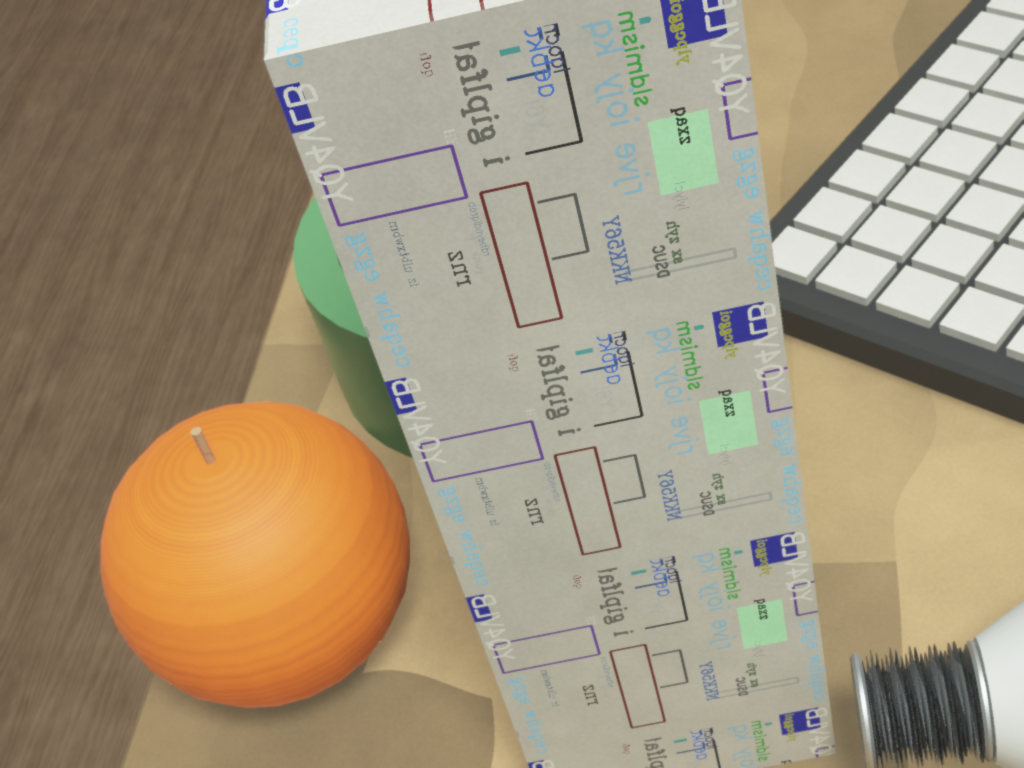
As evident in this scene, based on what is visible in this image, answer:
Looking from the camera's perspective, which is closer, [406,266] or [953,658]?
[406,266]

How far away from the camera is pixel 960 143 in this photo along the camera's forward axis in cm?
48.3

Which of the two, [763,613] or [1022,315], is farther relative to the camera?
[1022,315]

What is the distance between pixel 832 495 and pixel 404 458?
0.12 meters

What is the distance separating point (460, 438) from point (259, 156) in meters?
1.84

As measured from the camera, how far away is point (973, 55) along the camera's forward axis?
0.51 m

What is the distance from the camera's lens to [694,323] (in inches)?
10.81

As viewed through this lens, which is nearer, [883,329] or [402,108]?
[402,108]

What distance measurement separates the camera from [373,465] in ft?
1.30

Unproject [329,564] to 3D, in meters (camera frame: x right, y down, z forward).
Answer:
(-0.041, 0.041, 0.373)

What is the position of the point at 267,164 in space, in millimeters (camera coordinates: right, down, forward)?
(-306, -275, 2062)

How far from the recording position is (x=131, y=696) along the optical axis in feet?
4.99

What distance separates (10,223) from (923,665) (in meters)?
1.91

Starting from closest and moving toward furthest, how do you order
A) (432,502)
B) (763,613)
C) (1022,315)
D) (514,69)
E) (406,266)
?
(514,69), (406,266), (432,502), (763,613), (1022,315)

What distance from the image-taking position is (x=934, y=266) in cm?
45.0

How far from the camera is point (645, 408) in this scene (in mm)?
288

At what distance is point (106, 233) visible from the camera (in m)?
2.03

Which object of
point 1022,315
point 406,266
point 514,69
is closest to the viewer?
point 514,69

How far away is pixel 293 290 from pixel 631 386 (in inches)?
10.24

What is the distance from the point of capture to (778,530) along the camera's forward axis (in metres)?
0.31

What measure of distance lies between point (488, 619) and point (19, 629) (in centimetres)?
138.0

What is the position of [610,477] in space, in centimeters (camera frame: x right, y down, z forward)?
(1.8, 1.7, 30.0)

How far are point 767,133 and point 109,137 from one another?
1775 millimetres
